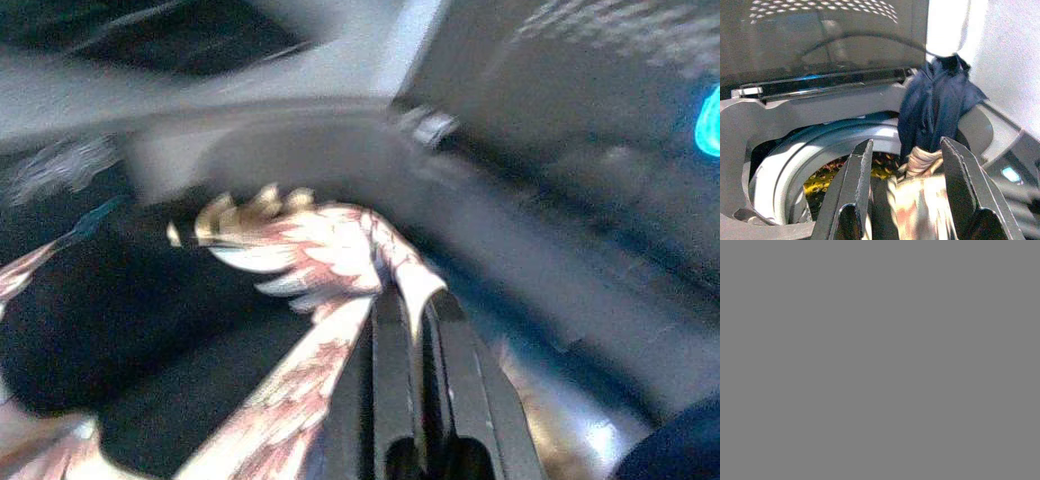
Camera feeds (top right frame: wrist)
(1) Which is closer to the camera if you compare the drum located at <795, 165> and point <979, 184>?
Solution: point <979, 184>
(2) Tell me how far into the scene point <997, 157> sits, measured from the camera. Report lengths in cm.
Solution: 27.3 cm from the camera.
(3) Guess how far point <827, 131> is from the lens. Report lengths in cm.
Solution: 50.9 cm from the camera.
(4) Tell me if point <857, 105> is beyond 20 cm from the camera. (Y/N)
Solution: Y
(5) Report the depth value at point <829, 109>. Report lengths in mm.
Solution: 436 mm.
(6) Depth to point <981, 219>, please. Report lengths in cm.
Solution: Around 6.7 cm.
